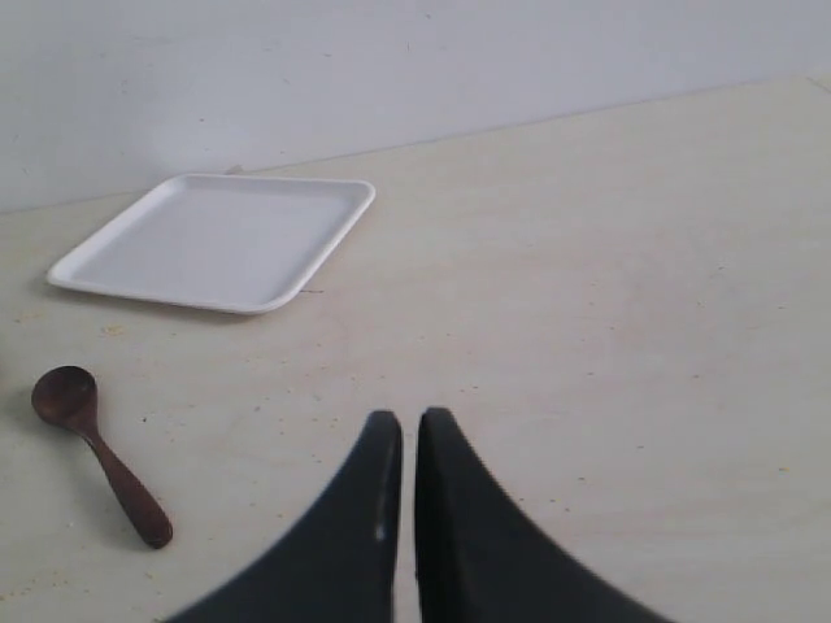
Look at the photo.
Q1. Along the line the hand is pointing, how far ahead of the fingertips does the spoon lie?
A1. 11.0 inches.

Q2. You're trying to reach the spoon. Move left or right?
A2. Left.

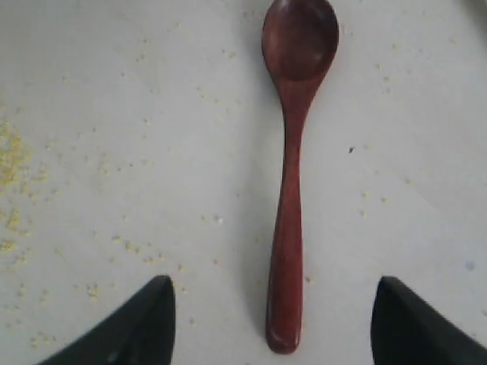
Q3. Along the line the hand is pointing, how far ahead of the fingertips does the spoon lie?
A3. 5.4 inches.

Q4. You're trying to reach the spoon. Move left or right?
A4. Right.

